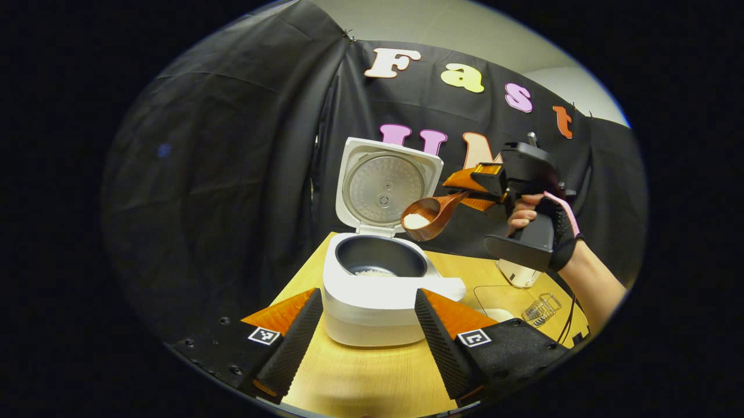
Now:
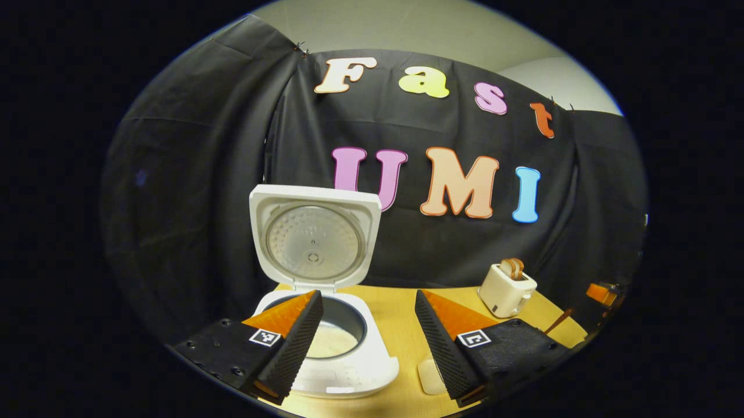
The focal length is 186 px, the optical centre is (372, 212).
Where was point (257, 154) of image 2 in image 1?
[314, 122]
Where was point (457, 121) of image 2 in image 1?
[489, 113]
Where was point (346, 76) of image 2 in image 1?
[394, 65]
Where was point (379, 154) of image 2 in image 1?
[422, 133]
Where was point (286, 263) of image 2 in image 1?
[359, 205]
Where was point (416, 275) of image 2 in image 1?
[441, 244]
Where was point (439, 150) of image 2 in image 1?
[473, 135]
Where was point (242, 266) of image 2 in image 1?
[285, 223]
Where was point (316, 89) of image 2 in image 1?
[366, 73]
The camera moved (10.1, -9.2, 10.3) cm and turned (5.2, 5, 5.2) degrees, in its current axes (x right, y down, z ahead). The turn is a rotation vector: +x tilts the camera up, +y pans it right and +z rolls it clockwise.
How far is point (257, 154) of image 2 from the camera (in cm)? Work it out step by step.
In image 1: (314, 122)
Lens distortion: too large to triangulate
Estimated depth ~ 60.2 cm
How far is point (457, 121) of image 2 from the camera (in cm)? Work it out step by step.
In image 1: (489, 113)
Lens distortion: too large to triangulate
Estimated depth ~ 62.4 cm
